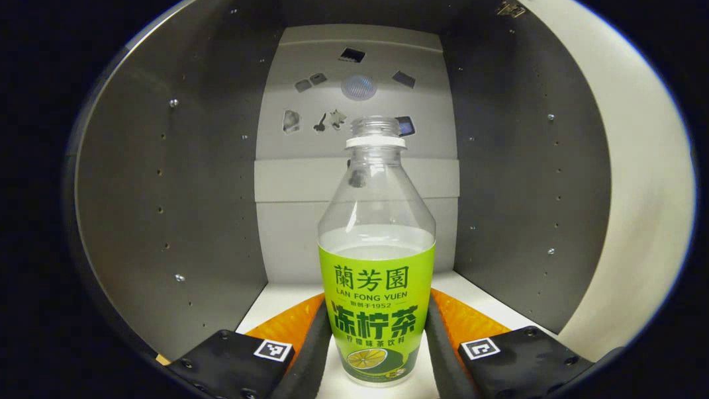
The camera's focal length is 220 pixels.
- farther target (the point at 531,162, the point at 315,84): the point at 315,84
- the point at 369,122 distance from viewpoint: 11.0 cm
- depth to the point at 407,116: 33.6 cm
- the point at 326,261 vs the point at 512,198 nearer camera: the point at 326,261
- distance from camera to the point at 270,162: 31.2 cm
